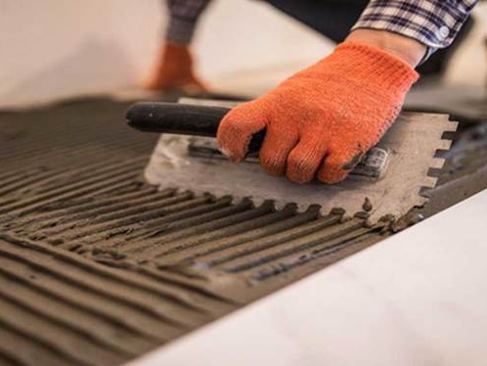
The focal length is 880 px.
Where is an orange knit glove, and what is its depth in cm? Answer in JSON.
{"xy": [322, 114], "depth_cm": 72.7}
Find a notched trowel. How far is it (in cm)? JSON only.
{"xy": [241, 181], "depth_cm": 81.2}
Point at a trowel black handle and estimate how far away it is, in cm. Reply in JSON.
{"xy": [182, 119], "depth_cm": 77.3}
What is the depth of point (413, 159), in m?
0.746
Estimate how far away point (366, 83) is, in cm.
74.6
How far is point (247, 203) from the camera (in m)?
0.797
